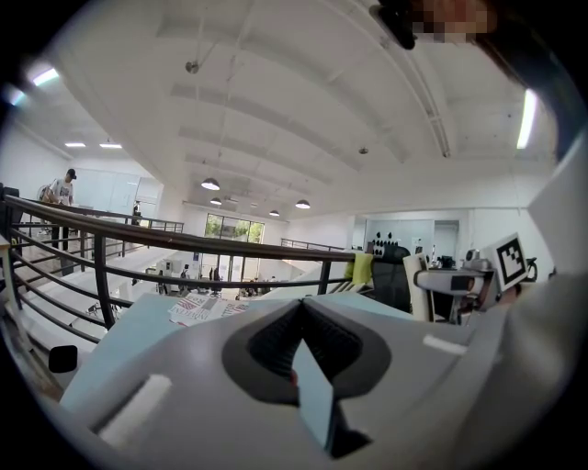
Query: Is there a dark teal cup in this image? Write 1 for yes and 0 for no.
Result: 0
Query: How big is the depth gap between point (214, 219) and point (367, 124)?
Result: 334 cm.
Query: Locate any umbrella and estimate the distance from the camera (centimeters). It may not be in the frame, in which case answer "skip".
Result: skip
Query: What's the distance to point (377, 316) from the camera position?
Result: 6 cm.
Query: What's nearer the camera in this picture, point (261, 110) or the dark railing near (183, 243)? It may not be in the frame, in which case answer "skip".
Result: The dark railing near (183, 243).
